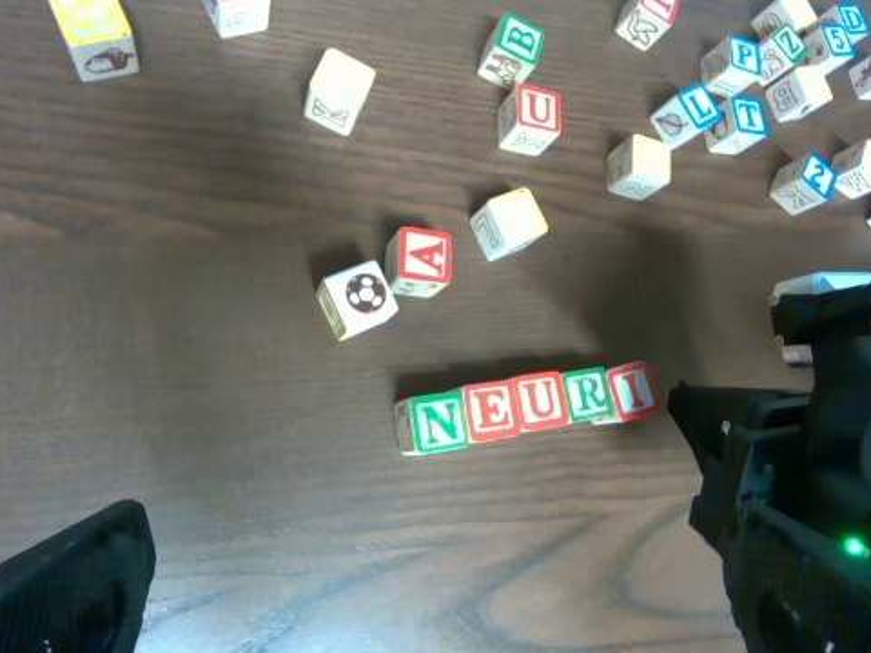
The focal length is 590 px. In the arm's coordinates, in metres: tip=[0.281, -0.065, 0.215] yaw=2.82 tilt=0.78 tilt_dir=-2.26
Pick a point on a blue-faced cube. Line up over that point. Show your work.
Blue-faced cube: pixel (741, 129)
Where the gripper would land: (282, 500)
Error right in the picture: about 0.301 m
Error up in the picture: about 0.260 m
Picture right, in the arm's axes = (cos(yaw), sin(yaw)) = (cos(2.82), sin(2.82)) = (-0.949, 0.316)
Picture up, in the arm's axes = (-sin(yaw), cos(yaw)) = (-0.316, -0.949)
Move = error right * picture right + error up * picture up = 0.301 * (-0.949, 0.316) + 0.260 * (-0.316, -0.949) = (-0.368, -0.152) m
Goal = tip + move = (0.281, -0.065) + (-0.368, -0.152) = (-0.087, -0.217) m
Length of the move = sqrt((-0.368)^2 + (-0.152)^2) = 0.398 m
Already lined up (within 0.02 m)? 0.398 >= 0.02, so no
